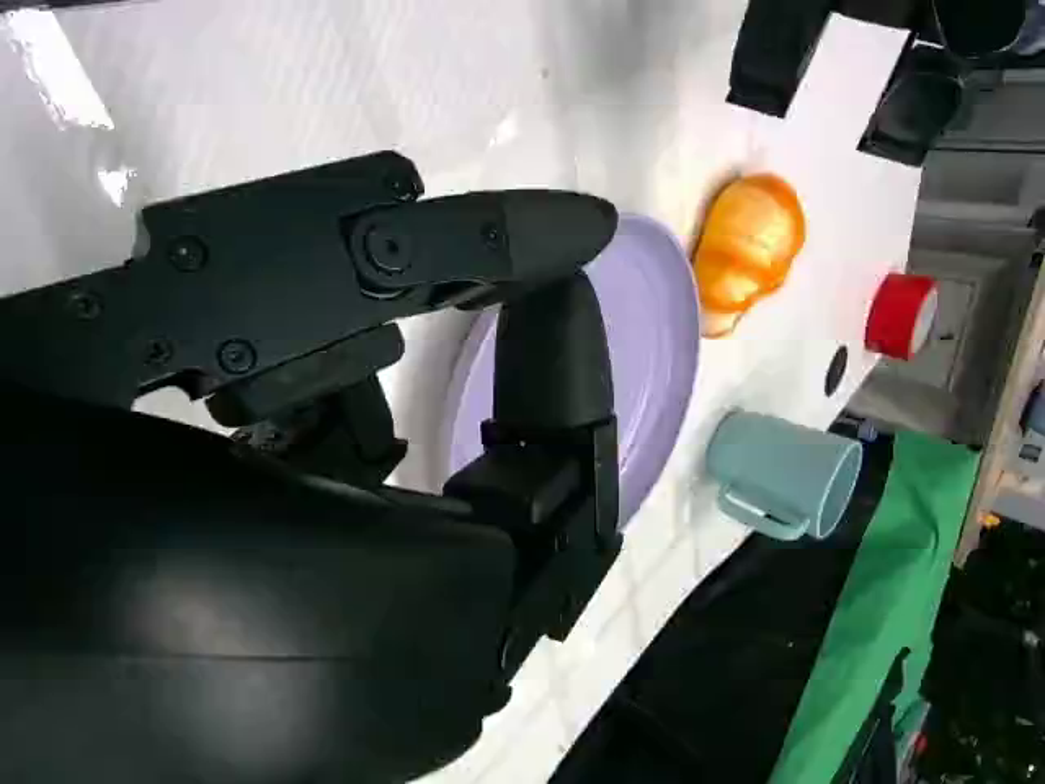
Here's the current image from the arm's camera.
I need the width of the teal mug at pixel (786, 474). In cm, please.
It measures about 11.2 cm.

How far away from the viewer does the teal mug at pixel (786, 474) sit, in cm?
That's 45.7 cm.

